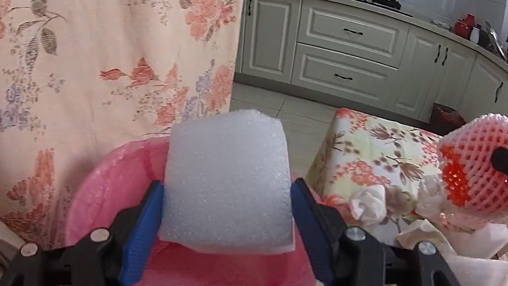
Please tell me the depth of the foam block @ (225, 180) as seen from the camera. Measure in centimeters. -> Approximately 10.8 cm
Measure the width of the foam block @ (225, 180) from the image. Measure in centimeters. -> Approximately 5.6 cm
